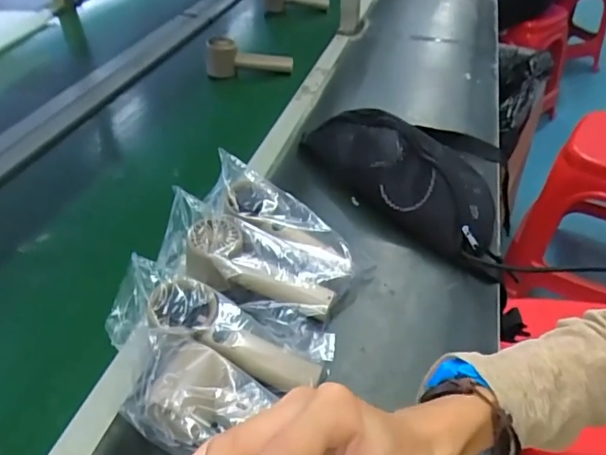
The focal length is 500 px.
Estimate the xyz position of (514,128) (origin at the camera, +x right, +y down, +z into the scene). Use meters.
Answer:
(0.460, -0.214, 1.085)

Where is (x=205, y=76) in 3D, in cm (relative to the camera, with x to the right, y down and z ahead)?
(-16.8, -26.1, 86.7)

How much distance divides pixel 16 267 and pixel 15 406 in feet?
0.536

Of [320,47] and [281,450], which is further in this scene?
[320,47]

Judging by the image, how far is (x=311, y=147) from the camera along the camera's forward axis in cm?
71.4

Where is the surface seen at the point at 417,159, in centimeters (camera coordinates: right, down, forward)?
(13.8, -8.1, 60.2)

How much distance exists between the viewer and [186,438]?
35.3 cm

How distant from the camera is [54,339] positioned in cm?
47.7

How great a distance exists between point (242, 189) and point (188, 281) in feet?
0.445

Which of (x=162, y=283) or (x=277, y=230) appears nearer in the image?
(x=162, y=283)

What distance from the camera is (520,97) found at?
1.204 meters

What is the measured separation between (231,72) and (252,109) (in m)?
0.126

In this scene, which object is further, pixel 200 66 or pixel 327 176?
pixel 200 66

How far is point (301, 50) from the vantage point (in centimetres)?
129.9

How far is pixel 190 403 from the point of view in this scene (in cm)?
36.0

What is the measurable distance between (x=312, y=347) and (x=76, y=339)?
0.742 feet

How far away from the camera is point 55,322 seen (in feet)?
1.604

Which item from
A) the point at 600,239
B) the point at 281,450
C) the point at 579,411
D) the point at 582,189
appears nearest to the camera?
the point at 281,450

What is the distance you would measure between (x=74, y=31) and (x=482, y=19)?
39.47 inches

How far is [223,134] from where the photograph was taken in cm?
100.0

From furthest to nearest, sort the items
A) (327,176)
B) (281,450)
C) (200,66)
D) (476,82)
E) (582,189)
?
(582,189) > (476,82) > (200,66) > (327,176) > (281,450)

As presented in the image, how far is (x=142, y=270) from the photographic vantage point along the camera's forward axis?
1.397ft

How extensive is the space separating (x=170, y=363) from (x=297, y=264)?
172 mm
